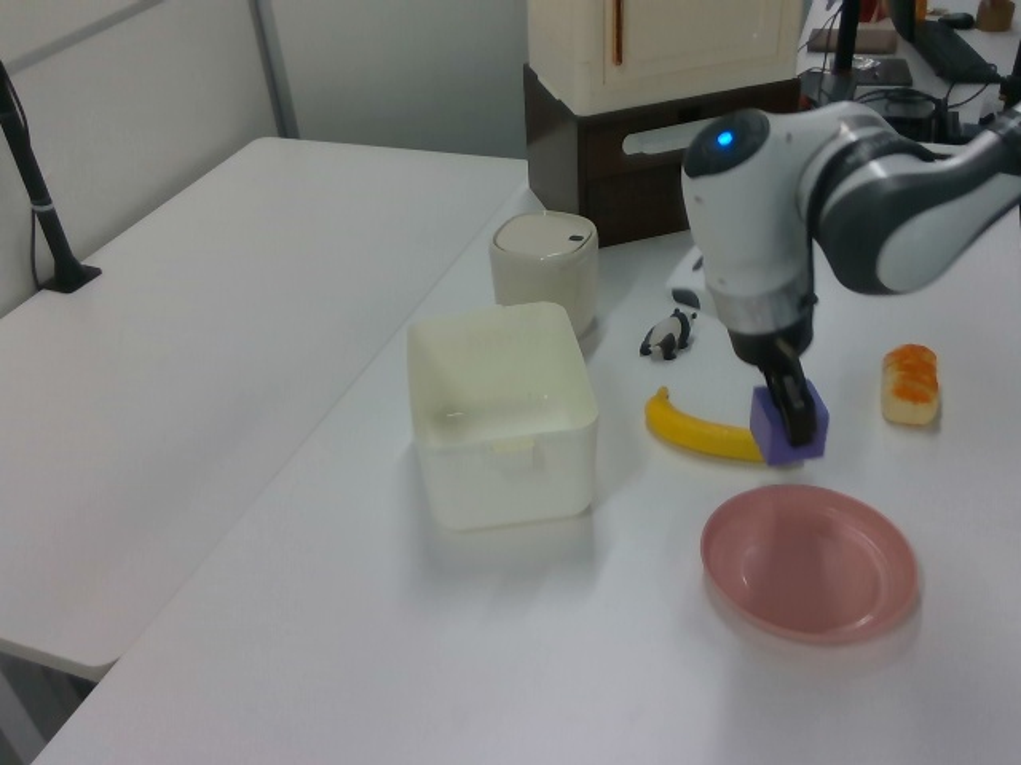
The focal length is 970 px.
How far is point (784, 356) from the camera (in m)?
0.875
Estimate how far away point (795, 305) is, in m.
0.831
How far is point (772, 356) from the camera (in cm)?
87.6
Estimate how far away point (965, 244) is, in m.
0.712
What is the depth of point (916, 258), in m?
0.697
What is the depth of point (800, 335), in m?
0.866
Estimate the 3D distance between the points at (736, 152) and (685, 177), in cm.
4.8
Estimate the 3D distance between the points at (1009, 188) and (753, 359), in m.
0.263
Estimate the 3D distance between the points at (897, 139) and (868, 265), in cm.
11.2
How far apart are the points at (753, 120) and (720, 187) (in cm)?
5.9
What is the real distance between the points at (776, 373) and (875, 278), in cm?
19.7
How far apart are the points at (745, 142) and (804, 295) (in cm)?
16.2
